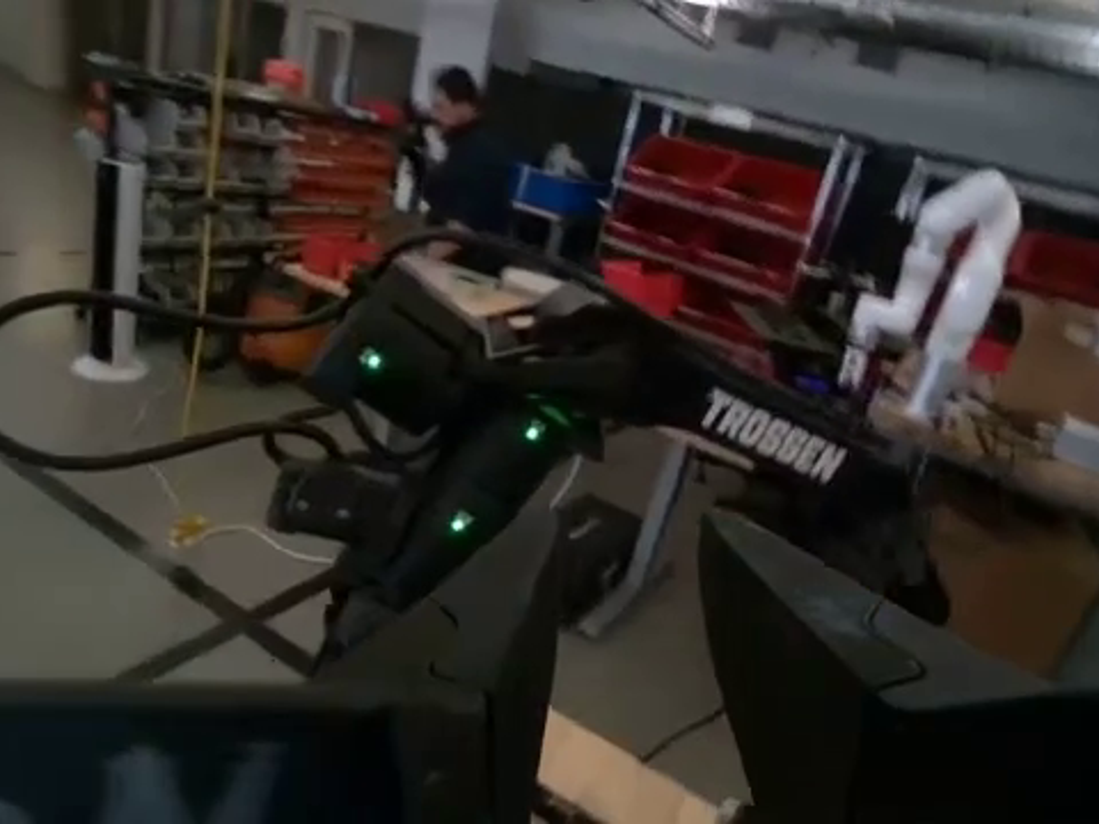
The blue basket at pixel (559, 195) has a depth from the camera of 4.46 metres.
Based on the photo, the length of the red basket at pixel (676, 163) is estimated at 0.51 metres.
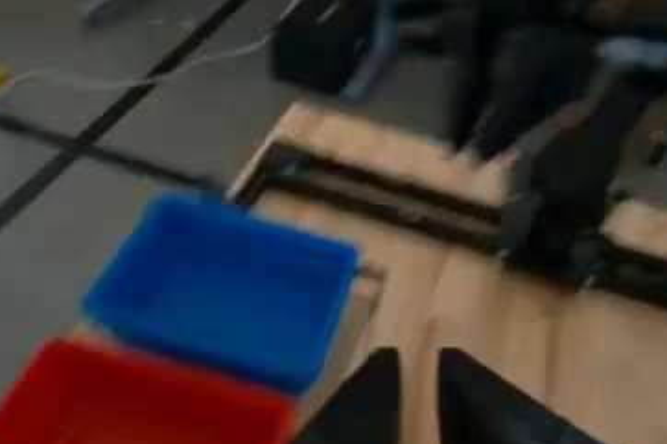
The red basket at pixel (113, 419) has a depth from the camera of 0.37 metres.
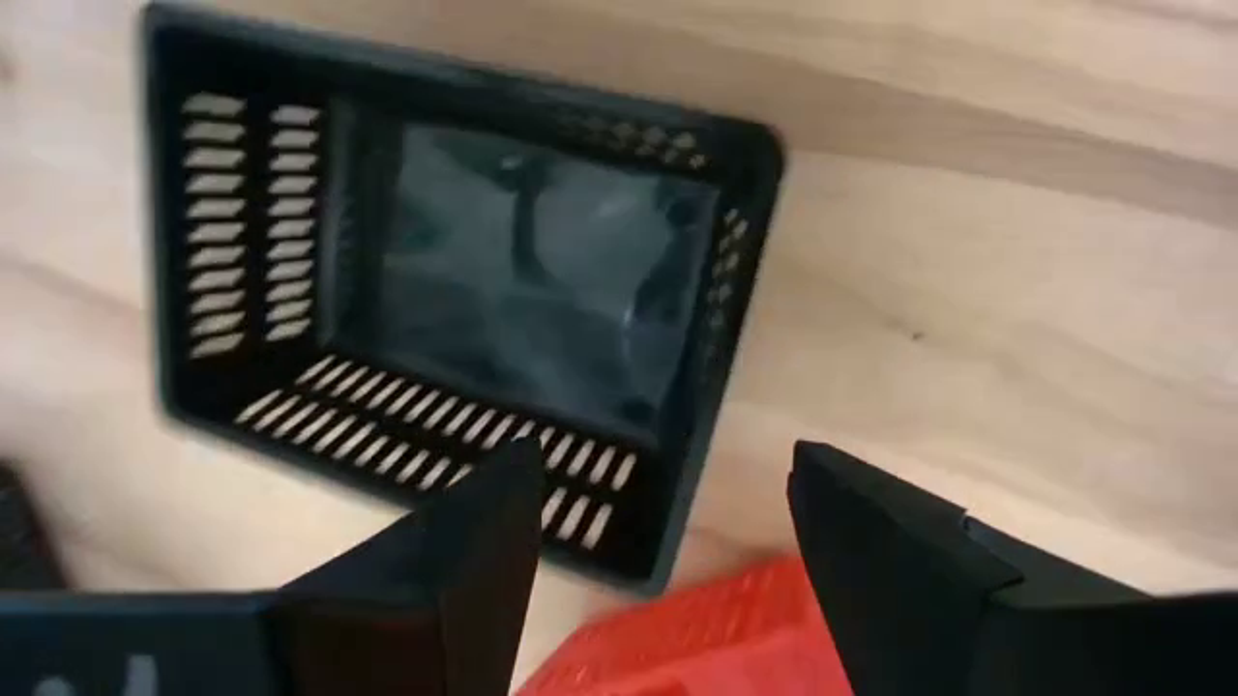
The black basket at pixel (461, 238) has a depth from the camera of 0.20 metres.
